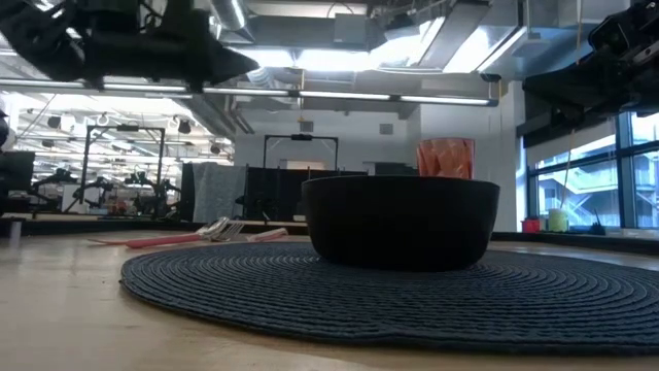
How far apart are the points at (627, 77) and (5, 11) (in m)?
0.691
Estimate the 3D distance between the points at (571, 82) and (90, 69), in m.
0.560
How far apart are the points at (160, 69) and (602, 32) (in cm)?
54.4
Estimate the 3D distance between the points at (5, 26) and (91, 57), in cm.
8.4
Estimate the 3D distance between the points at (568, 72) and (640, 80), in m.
0.069
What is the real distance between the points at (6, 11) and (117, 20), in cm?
11.1
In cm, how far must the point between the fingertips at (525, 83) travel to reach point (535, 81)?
1.1
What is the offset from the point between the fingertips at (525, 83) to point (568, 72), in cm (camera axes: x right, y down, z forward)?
3.6, -0.7, -2.0
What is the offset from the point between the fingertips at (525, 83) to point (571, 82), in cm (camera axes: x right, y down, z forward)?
3.9, 0.5, -2.2
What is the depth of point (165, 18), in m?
0.433
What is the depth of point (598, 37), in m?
0.403
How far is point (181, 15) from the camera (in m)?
0.438
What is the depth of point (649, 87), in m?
0.318
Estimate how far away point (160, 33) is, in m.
0.433
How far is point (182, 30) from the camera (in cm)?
43.5
